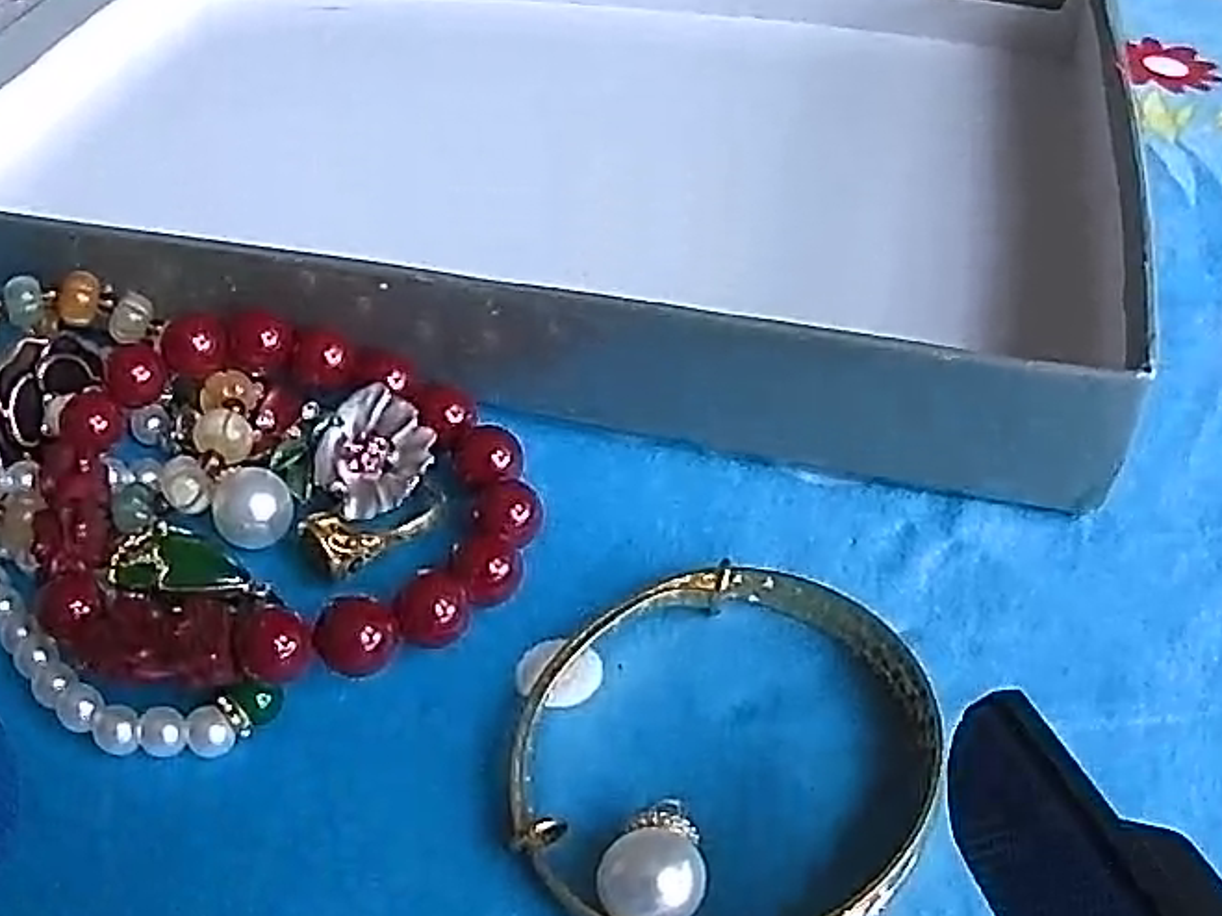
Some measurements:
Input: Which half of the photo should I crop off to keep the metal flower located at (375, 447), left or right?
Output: Right.
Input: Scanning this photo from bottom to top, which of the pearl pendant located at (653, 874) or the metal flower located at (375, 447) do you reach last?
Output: The metal flower.
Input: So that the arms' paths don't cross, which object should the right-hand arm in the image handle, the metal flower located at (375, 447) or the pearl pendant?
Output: The pearl pendant.
